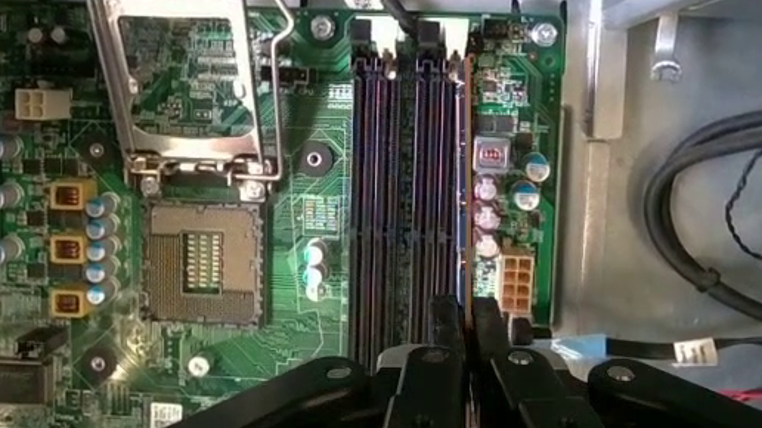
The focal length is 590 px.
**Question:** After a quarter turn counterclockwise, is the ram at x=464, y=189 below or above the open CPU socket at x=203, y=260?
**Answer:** above

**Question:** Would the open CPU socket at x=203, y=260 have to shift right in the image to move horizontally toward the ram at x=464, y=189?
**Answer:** yes

